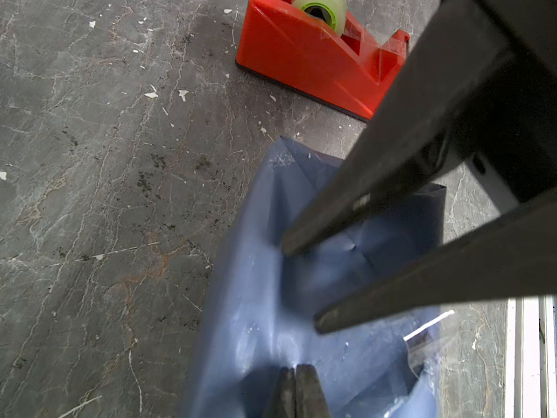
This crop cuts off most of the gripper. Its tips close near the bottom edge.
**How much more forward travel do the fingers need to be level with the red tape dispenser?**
about 23.5cm

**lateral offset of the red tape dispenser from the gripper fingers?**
right by 1.6cm

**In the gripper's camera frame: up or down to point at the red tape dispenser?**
up

